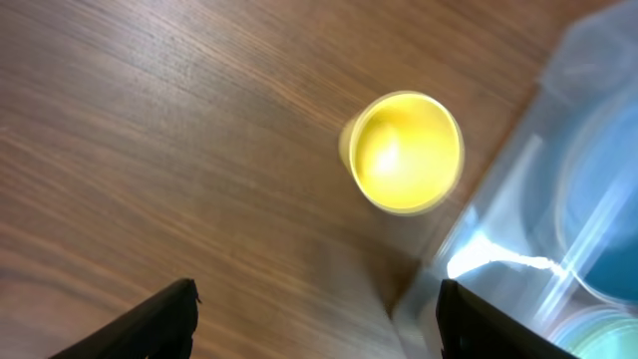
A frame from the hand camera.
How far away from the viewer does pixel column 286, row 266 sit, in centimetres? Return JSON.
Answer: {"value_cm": 29.9}
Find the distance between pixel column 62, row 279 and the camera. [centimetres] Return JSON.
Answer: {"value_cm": 27.3}
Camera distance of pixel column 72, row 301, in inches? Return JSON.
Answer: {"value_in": 10.9}
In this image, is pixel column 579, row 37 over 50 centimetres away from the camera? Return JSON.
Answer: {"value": false}
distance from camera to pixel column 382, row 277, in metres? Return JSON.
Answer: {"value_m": 0.314}
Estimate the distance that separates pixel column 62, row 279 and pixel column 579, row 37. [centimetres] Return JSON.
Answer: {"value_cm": 51.1}
